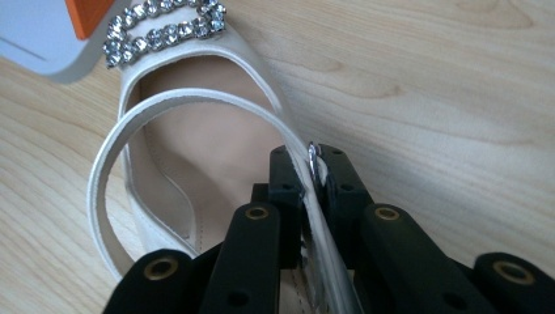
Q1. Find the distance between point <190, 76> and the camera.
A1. ~6.6 in

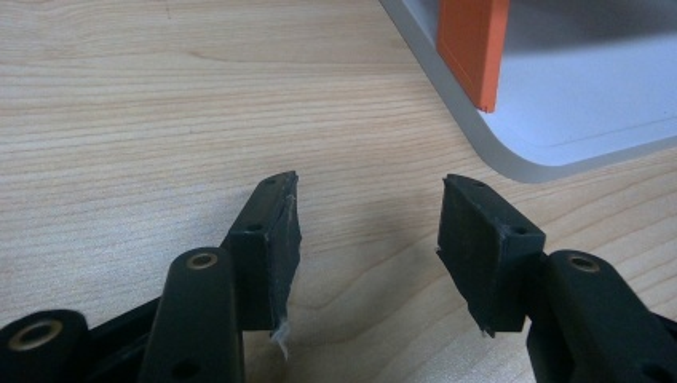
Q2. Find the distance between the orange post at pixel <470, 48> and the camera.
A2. ~5.2 in

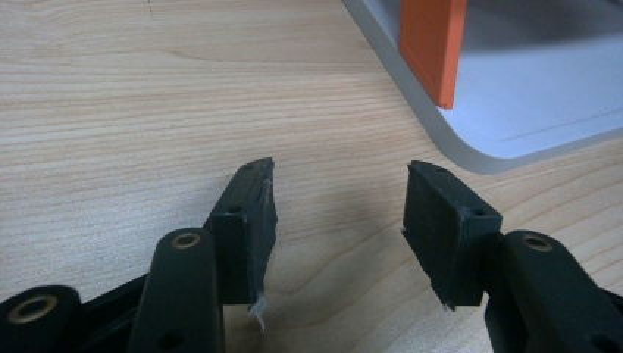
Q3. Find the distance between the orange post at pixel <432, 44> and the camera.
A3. ~5.2 in

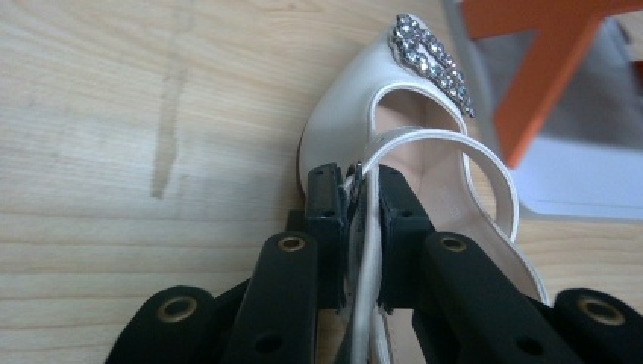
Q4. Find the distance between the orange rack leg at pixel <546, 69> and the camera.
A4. ~7.5 in

